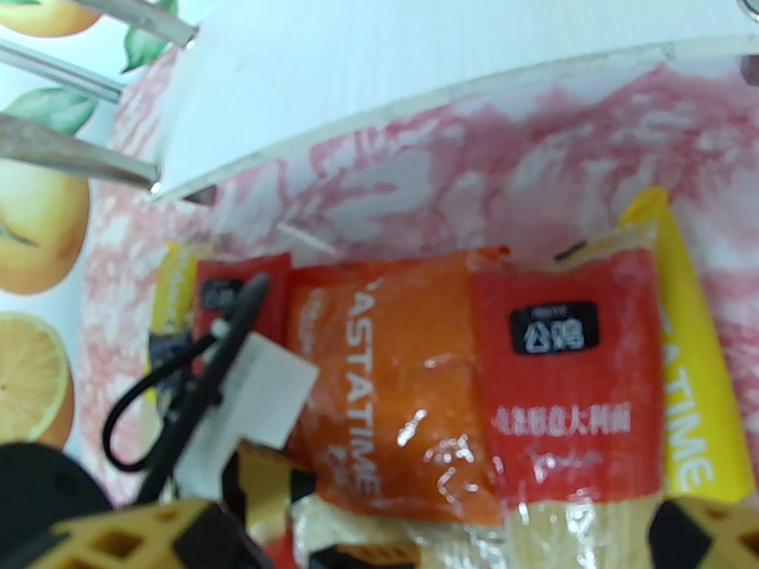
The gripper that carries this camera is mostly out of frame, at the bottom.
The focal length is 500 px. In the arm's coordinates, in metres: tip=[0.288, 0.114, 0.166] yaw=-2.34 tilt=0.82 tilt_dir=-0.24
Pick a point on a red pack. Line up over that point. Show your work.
Red pack: pixel (574, 401)
Spot straight below the gripper: (584, 466)
Offset right in the image ≈ -0.004 m
Offset up in the image ≈ 0.028 m
Image right, in the arm's axes = (cos(yaw), sin(yaw)) = (cos(-2.34), sin(-2.34)) = (-0.696, -0.718)
Image up, in the arm's axes = (-sin(yaw), cos(yaw)) = (0.718, -0.696)
Move = offset right × image right + offset up × image up = -0.004 × (-0.696, -0.718) + 0.028 × (0.718, -0.696) = (0.023, -0.017) m
Goal = tip + move = (0.288, 0.114) + (0.023, -0.017) = (0.311, 0.097) m
Distance to move = √(0.023² + (-0.017)²) = 0.029 m
Lined up before moving (within 0.02 m)? 0.029 ≥ 0.02, so no
